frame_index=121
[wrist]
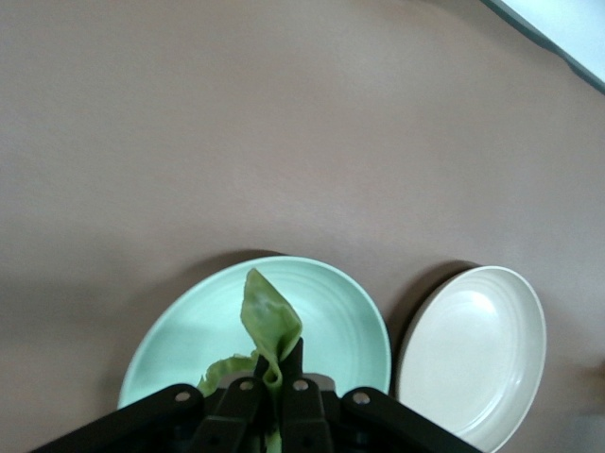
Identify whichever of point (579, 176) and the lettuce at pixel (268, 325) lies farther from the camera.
Point (579, 176).
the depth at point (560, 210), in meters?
0.403 m.
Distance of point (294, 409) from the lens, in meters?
0.105 m.
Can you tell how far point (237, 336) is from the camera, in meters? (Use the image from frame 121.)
0.254 m.
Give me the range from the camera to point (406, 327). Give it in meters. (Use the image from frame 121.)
0.323 m.
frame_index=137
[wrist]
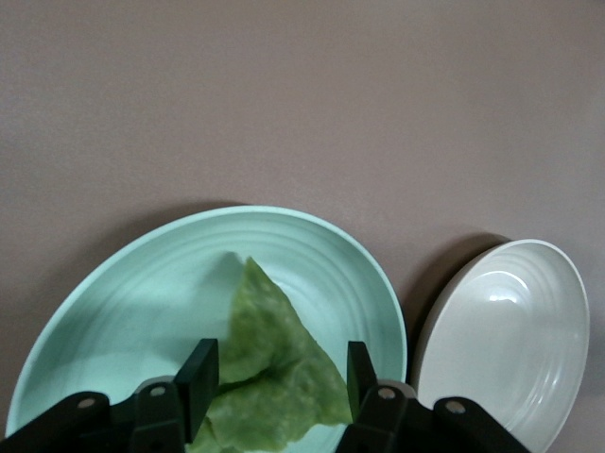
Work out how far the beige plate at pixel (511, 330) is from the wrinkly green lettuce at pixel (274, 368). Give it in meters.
0.206 m.
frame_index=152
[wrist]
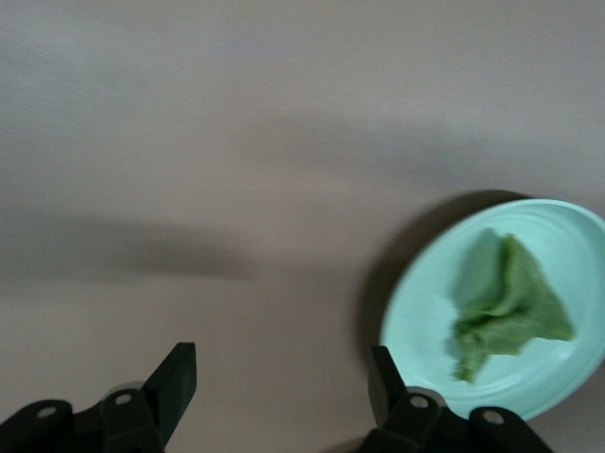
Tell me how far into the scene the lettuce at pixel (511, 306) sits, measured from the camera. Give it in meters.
0.265 m.
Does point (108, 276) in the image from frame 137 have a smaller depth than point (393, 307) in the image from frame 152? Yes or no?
Yes.
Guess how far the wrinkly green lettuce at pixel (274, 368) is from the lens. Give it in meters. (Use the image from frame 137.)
0.173 m.
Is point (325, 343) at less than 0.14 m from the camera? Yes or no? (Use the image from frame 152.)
No.
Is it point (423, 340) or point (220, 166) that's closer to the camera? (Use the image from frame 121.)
Point (220, 166).
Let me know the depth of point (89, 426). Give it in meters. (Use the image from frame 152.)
0.106 m.
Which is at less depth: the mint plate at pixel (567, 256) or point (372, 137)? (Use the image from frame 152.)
Point (372, 137).
